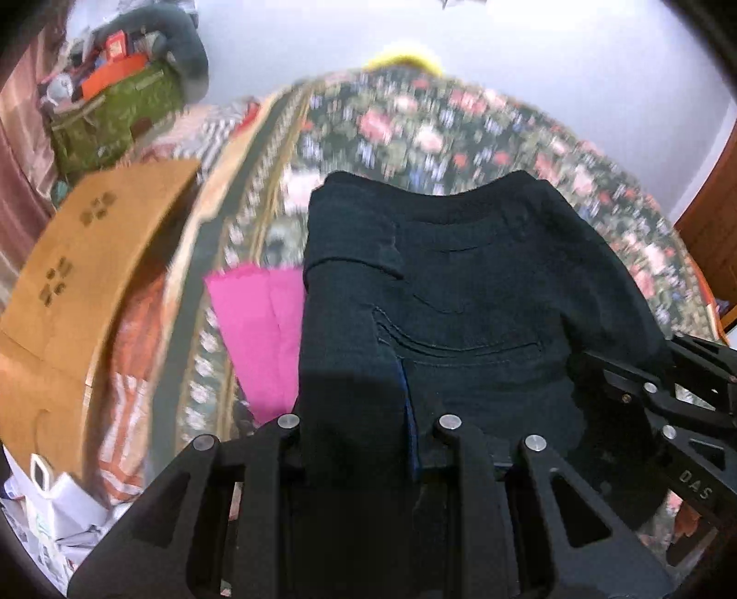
1. Q: distance between the surface at (x=365, y=369) and the surface at (x=591, y=217) (cm)? Format: JSON
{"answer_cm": 41.2}
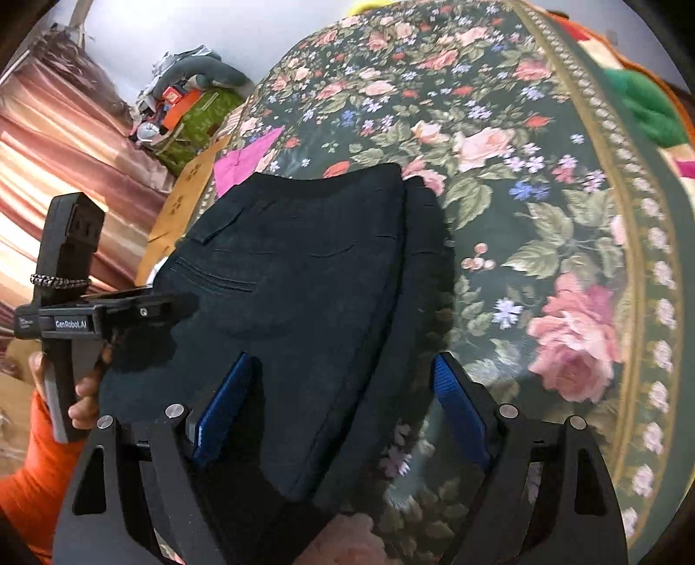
2. Q: distance between the surface at (x=347, y=361) and the surface at (x=130, y=297) (cm)? Format: JSON
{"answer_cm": 14.1}
